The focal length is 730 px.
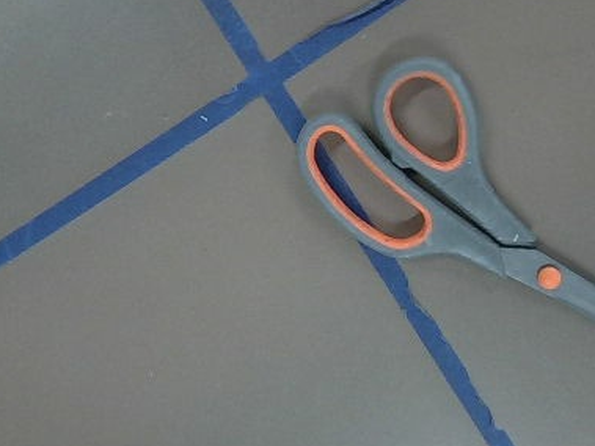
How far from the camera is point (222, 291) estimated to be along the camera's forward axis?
1.073 feet

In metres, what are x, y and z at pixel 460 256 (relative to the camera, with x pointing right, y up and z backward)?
(0.070, -0.015, -0.311)

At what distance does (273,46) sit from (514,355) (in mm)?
169

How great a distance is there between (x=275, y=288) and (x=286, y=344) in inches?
1.05

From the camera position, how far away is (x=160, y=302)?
1.088 ft

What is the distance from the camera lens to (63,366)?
0.343m

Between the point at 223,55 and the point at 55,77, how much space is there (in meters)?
0.073

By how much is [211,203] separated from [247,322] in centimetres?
5.6

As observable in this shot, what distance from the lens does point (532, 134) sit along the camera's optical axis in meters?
0.299

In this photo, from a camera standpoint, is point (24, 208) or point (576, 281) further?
point (24, 208)

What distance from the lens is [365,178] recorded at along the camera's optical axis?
1.015 feet

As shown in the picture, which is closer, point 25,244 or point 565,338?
point 565,338

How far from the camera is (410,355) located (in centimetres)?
32.2

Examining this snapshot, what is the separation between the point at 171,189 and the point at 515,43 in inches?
6.20

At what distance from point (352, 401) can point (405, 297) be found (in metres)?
0.054

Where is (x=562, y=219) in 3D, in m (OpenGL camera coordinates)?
(0.113, 0.002, -0.303)

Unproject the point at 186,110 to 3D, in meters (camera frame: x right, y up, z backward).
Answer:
(-0.047, 0.048, -0.315)

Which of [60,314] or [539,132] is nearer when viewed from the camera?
[539,132]

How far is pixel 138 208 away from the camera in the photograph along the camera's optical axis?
1.066ft

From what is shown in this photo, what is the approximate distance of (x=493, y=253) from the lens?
30.2cm

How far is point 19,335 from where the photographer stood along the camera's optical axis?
0.342m
